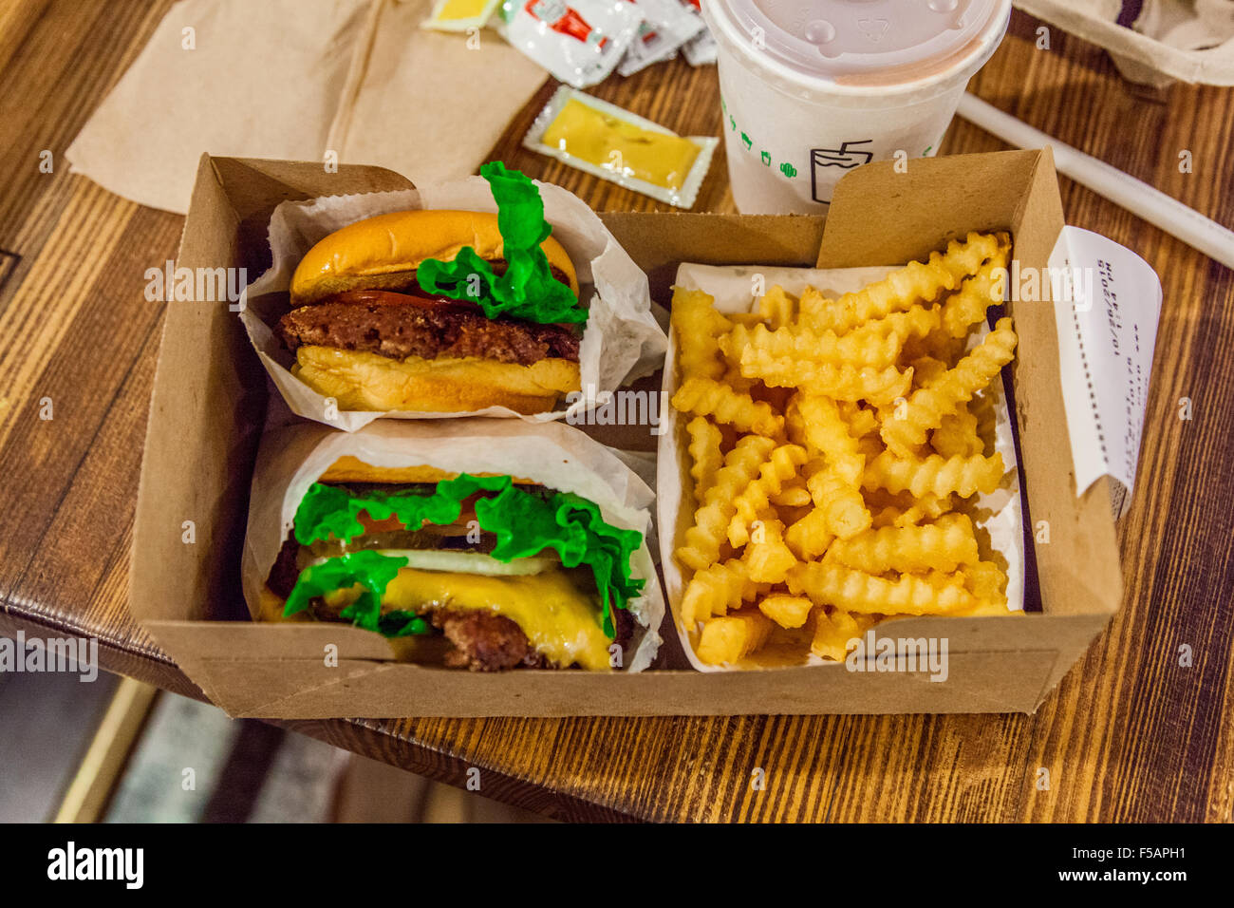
Quick one: depth of the paper receipt near (1105, 353) in metres?
around 0.379 m

How far off is the brown cardboard box near (368, 685) from whoever took this picture in metres?
around 0.381 m

In this photo, does the white wax paper wrapper near (574, 229) lie less than 0.2 m from the point the shot was taken from?
no

How far off is the beef patty near (423, 330) from whoever took this picture in metres?
around 0.410 m

What's the spatial distance between the brown cardboard box near (368, 685) and the paper receipt near (1105, 353) in metres?
around 0.245 m

Tell me how far into the scene the bottom bun near (435, 381) sits, measured from the camera. (Unit: metres)
around 0.415 m

